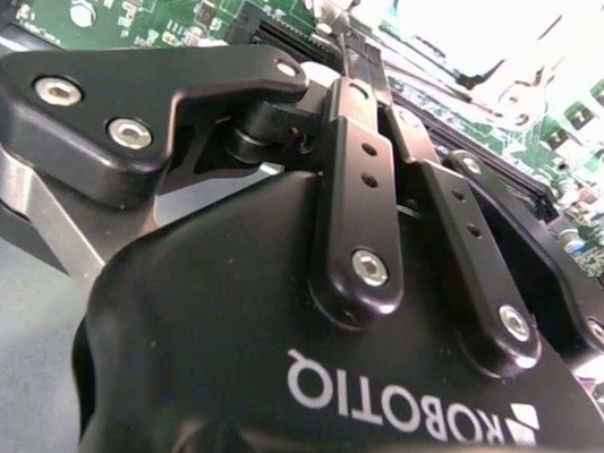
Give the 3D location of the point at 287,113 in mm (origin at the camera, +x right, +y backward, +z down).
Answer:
(-3, -103, -26)

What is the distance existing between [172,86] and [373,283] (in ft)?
0.17

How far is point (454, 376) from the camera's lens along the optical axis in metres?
0.06

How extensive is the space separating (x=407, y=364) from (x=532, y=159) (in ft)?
0.47

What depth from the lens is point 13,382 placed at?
0.286 feet

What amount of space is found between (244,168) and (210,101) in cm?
2.6

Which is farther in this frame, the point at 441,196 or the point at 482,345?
the point at 441,196

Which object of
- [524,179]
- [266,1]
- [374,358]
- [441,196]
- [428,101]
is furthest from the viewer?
[524,179]

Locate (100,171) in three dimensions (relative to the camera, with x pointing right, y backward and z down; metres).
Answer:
(-0.030, -0.067, -0.008)

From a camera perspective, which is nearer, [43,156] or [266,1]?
[43,156]

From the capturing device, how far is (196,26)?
14.3 centimetres

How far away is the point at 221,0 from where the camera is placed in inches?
5.41

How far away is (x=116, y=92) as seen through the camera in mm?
74

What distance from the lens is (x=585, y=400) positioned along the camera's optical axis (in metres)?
0.07

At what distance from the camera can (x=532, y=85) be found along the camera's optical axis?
14.9 centimetres

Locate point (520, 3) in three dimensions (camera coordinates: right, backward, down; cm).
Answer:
(6.3, -12.9, -6.5)

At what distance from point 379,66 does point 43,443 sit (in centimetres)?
12.0

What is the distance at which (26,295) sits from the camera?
99 mm

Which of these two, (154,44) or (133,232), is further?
(154,44)

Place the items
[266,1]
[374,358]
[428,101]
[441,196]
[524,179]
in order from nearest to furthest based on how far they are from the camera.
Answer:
[374,358] → [441,196] → [266,1] → [428,101] → [524,179]

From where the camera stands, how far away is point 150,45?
148 mm

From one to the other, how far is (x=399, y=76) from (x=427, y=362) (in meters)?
0.11
